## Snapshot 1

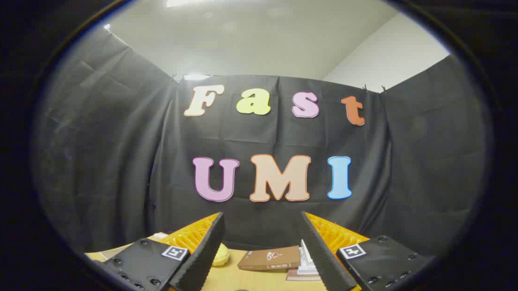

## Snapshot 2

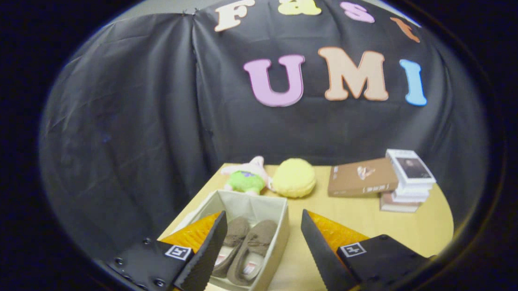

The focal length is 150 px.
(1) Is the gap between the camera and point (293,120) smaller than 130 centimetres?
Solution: yes
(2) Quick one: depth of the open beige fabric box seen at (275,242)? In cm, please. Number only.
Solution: 22.8
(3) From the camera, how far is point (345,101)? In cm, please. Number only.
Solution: 64.1
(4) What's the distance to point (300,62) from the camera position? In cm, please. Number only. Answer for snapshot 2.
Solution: 63.6
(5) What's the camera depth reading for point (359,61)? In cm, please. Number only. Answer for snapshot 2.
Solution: 50.3
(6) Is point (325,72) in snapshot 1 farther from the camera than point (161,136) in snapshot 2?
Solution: yes
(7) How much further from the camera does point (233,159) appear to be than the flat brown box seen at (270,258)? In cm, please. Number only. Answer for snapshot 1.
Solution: 46.7
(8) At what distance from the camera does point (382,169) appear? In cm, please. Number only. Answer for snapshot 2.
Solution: 43.4
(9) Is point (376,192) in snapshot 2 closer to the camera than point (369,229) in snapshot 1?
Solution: yes
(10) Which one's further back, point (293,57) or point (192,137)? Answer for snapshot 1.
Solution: point (293,57)
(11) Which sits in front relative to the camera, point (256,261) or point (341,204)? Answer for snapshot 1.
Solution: point (256,261)
